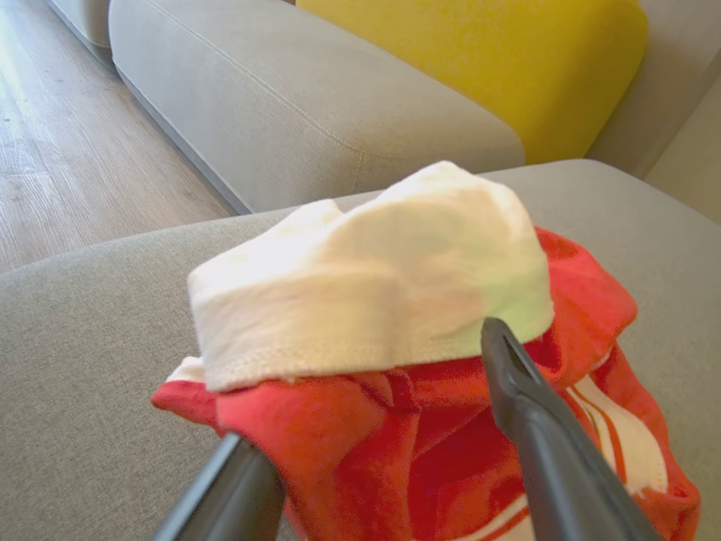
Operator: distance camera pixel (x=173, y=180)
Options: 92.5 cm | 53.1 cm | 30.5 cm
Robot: 92.5 cm
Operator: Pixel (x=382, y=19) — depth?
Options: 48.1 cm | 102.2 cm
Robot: 102.2 cm
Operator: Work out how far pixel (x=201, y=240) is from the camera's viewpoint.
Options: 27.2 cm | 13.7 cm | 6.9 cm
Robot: 27.2 cm
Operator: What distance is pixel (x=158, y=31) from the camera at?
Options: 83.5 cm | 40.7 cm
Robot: 83.5 cm
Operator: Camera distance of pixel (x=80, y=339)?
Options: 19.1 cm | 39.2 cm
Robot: 19.1 cm
